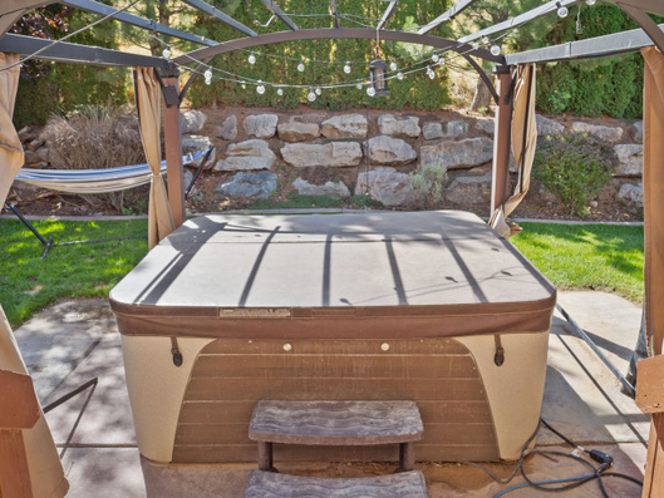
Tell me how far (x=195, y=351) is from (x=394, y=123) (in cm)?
622

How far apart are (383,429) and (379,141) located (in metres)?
6.08

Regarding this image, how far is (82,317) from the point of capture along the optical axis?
4678 millimetres

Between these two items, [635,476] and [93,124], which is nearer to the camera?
[635,476]

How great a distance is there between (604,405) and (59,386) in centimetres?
331

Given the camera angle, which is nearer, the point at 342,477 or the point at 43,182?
the point at 342,477

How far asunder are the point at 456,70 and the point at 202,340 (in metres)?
7.97

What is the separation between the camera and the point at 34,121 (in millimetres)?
8594

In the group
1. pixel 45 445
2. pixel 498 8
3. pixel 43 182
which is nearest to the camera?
pixel 45 445

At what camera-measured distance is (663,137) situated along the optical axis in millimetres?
2388

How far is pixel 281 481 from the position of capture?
8.48 ft

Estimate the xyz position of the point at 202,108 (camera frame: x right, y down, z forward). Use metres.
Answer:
(-2.01, -2.21, 8.86)

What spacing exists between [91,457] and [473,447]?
6.35 ft

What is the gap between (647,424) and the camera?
3277 millimetres

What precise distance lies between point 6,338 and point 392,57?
22.8ft

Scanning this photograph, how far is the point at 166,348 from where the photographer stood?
111 inches

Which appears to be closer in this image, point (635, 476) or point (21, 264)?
point (635, 476)

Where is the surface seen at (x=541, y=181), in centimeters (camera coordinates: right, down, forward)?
(280, -92, 763)

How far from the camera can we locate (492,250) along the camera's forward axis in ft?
11.6

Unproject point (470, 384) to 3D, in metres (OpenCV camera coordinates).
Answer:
(0.66, 0.64, 2.83)

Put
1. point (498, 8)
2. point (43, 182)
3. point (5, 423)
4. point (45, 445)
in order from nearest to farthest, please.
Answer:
point (5, 423)
point (45, 445)
point (43, 182)
point (498, 8)

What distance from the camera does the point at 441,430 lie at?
115 inches

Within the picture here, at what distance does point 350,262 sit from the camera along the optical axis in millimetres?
3380
